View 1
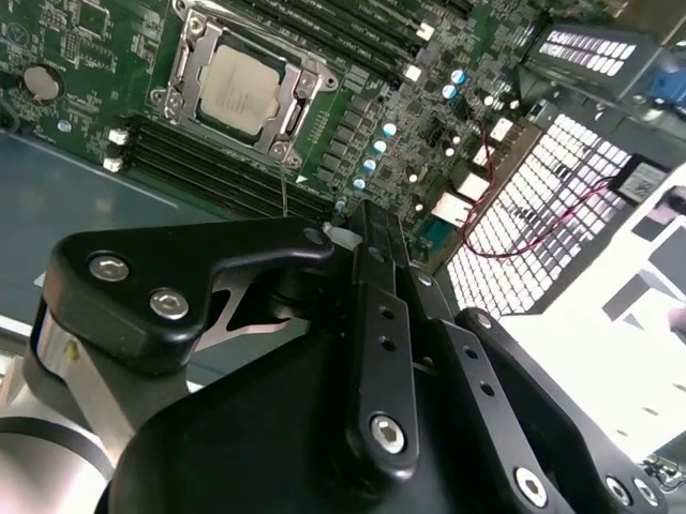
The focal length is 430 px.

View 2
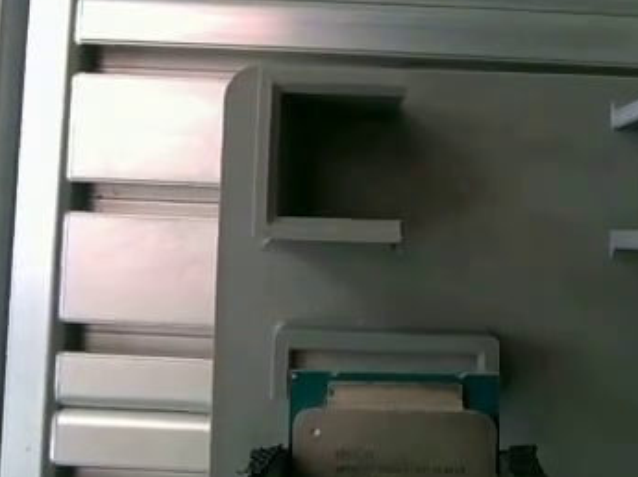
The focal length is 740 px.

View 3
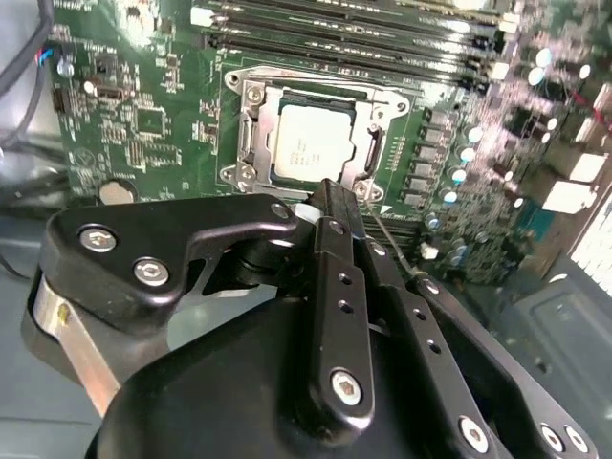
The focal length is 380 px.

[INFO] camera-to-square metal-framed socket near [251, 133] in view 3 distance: 8.4 inches
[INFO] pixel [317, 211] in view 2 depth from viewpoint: 7.9 inches
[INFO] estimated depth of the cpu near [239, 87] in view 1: 10.0 inches
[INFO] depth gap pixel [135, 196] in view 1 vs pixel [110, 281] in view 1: 8.5 inches
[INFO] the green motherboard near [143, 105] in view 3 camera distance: 8.2 inches
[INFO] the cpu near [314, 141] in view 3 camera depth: 8.4 inches
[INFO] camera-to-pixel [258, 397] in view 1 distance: 2.7 inches
